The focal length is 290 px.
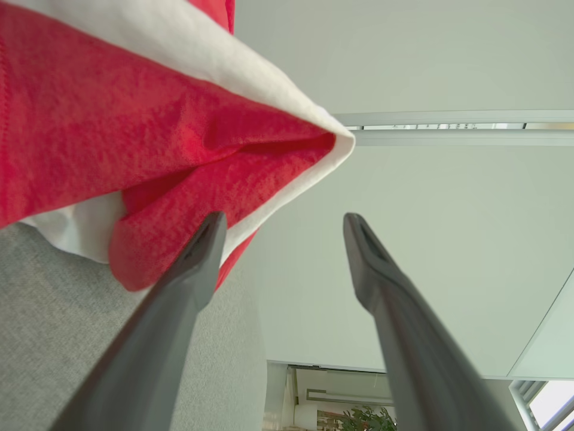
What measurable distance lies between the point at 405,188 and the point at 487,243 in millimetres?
296

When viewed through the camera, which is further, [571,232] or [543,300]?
[543,300]

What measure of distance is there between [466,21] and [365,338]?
98.7 centimetres

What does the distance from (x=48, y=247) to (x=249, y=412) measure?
51.2 cm

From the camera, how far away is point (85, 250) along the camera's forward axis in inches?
4.99

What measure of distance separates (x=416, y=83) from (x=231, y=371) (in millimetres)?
648

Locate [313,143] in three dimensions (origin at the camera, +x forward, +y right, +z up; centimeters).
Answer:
(13.0, 1.2, 3.2)

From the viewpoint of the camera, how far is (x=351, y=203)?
795 mm

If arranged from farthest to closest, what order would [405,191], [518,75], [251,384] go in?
[405,191], [518,75], [251,384]

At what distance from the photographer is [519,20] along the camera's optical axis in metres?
0.54

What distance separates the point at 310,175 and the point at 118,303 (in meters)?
0.14

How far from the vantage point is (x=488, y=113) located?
63.7 cm

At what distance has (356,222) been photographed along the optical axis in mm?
99

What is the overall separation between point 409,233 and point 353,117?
36.6 cm

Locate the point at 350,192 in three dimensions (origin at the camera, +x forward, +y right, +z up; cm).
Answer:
(77.7, 16.9, 6.2)

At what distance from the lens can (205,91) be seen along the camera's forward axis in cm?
10.4

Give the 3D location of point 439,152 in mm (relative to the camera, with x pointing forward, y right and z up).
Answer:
(698, 362, 151)

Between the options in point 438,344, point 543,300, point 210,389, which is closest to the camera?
point 438,344

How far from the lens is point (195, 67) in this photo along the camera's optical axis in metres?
0.09

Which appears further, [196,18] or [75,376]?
[75,376]

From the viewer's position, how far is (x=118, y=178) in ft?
0.36

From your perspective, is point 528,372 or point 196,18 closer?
point 196,18

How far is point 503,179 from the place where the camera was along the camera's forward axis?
2.342ft
